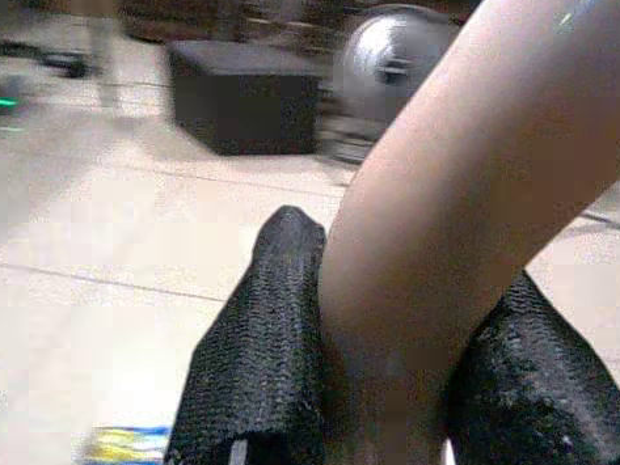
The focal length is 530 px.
The image puts the spot at x=325, y=345 at a depth of 72 mm.
The image puts the spot at x=403, y=260 at a depth of 63 mm.
The image puts the spot at x=33, y=401 at a depth of 936 mm.
The image puts the spot at x=439, y=318 at a depth of 64 mm.
The image puts the spot at x=363, y=432 at a depth of 72 mm.
The image puts the spot at x=26, y=371 at a depth of 983 mm.
The range from the camera to the spot at x=357, y=250 is 67 mm.
Between the spot at x=439, y=318 and the spot at x=403, y=260, the distance is 8 mm.
